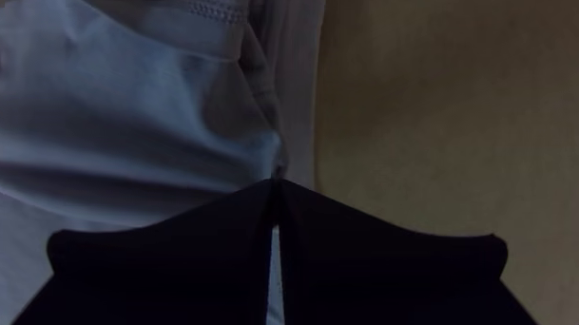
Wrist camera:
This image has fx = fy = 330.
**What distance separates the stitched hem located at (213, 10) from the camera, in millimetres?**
112 mm

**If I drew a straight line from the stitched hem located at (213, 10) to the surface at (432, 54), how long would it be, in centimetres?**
11.2 cm

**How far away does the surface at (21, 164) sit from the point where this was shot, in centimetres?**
13.3 cm

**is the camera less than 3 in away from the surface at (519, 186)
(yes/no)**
No

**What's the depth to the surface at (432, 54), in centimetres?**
15.2 cm

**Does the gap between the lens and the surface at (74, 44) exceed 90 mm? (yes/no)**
Yes

